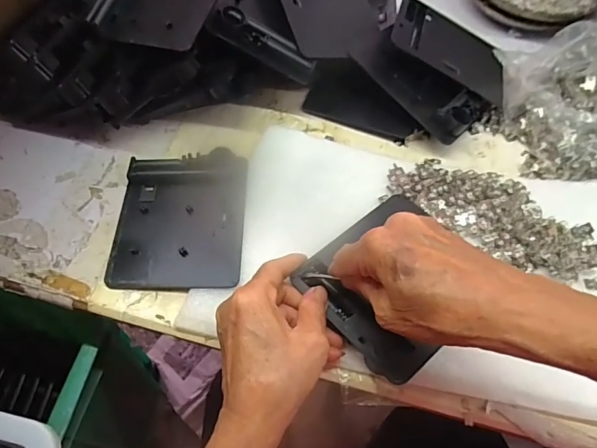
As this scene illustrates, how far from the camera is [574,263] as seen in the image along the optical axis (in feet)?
1.206

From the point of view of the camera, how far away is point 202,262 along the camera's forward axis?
0.345 metres

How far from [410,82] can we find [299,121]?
0.368 ft

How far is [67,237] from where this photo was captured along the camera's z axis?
1.160 feet

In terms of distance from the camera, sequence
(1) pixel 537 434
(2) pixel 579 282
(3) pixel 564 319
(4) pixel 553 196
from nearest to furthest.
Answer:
1. (3) pixel 564 319
2. (1) pixel 537 434
3. (2) pixel 579 282
4. (4) pixel 553 196

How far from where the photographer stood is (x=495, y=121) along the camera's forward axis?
1.504 feet

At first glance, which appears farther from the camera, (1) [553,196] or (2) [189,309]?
(1) [553,196]

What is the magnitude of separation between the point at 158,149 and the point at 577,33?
1.323 feet

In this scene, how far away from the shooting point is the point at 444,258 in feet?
0.793

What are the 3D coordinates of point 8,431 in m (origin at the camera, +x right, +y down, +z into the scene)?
(-0.190, 0.136, 0.259)

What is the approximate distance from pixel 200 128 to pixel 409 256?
27.2cm

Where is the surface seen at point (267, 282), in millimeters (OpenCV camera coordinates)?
(-22, 39, 285)

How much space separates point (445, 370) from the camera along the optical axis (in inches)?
12.72

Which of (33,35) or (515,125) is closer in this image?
(33,35)

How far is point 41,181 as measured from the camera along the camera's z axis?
38.2cm

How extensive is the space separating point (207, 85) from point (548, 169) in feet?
1.078

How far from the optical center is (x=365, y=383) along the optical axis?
31.3 cm

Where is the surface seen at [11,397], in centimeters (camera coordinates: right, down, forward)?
(-33.2, 20.1, 46.1)

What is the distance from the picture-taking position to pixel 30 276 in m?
0.333

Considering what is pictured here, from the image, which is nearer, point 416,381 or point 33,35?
point 416,381

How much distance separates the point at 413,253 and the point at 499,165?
0.236 metres

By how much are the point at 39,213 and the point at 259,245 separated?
7.93 inches

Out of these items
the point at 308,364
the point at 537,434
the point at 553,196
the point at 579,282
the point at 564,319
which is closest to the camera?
the point at 564,319
